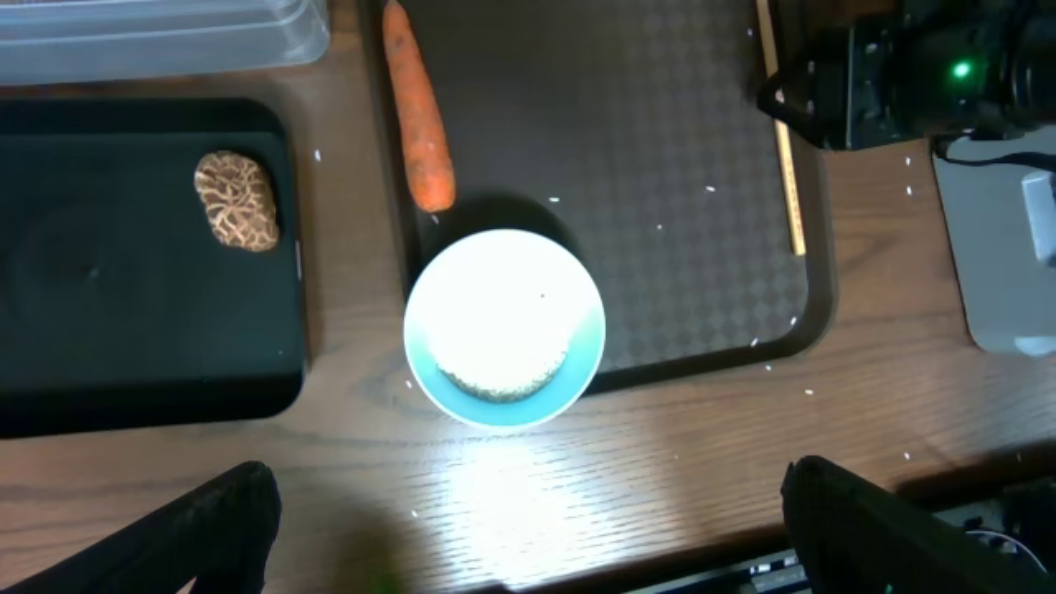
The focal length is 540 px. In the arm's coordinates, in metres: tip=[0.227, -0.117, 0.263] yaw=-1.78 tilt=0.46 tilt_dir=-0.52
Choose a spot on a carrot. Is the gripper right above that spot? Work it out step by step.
Carrot: at (419, 116)
Where the gripper would land: (471, 339)
Gap right in the image ≈ -0.034 m
Gap up in the image ≈ 0.139 m
Image right, in the arm's axes = (cos(yaw), sin(yaw)) = (cos(-1.78), sin(-1.78)) = (-0.208, -0.978)
Image up, in the arm's axes = (-sin(yaw), cos(yaw)) = (0.978, -0.208)
Move = gap right × image right + gap up × image up = -0.034 × (-0.208, -0.978) + 0.139 × (0.978, -0.208) = (0.143, 0.004) m
Target = tip + move = (0.227, -0.117) + (0.143, 0.004) = (0.370, -0.113) m
Distance to move = √(0.143² + 0.004²) = 0.143 m
Lined up (within 0.02 m)? 0.143 ≥ 0.02, so no
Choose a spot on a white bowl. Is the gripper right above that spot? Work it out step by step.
White bowl: at (504, 327)
Where the gripper would land: (471, 339)
Gap right in the image ≈ 0.021 m
Gap up in the image ≈ 0.008 m
Image right, in the arm's axes = (cos(yaw), sin(yaw)) = (cos(-1.78), sin(-1.78)) = (-0.208, -0.978)
Image up, in the arm's axes = (-sin(yaw), cos(yaw)) = (0.978, -0.208)
Move = gap right × image right + gap up × image up = 0.021 × (-0.208, -0.978) + 0.008 × (0.978, -0.208) = (0.003, -0.022) m
Target = tip + move = (0.227, -0.117) + (0.003, -0.022) = (0.230, -0.139) m
Distance to move = √(0.003² + (-0.022)²) = 0.022 m
Lined up (within 0.02 m)? 0.022 ≥ 0.02, so no
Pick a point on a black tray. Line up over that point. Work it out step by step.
Black tray: at (98, 329)
Where the gripper would land: (471, 339)
Gap right in the image ≈ -0.233 m
Gap up in the image ≈ 0.007 m
Image right, in the arm's axes = (cos(yaw), sin(yaw)) = (cos(-1.78), sin(-1.78)) = (-0.208, -0.978)
Image up, in the arm's axes = (-sin(yaw), cos(yaw)) = (0.978, -0.208)
Move = gap right × image right + gap up × image up = -0.233 × (-0.208, -0.978) + 0.007 × (0.978, -0.208) = (0.055, 0.226) m
Target = tip + move = (0.227, -0.117) + (0.055, 0.226) = (0.282, 0.109) m
Distance to move = √(0.055² + 0.226²) = 0.233 m
Already lined up (within 0.02 m)? 0.233 ≥ 0.02, so no
